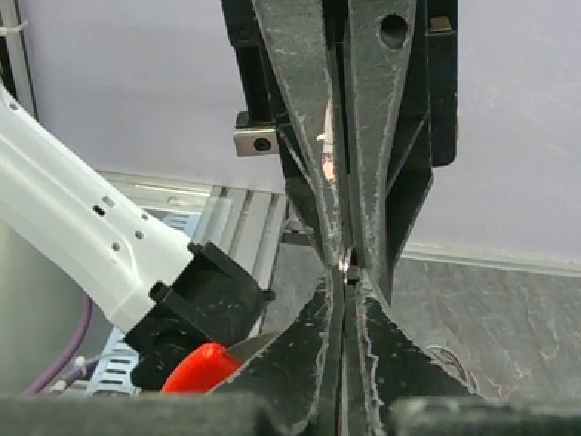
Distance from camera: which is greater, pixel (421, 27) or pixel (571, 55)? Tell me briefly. Looks like pixel (571, 55).
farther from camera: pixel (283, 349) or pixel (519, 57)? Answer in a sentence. Pixel (519, 57) is deeper.
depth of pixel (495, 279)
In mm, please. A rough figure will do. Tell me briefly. Close to 677 mm.
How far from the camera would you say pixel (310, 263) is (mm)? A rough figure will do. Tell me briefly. 683 mm or so.
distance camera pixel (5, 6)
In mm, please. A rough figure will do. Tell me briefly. 661 mm.
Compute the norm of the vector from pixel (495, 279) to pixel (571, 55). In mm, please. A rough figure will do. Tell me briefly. Somewhere around 246 mm.
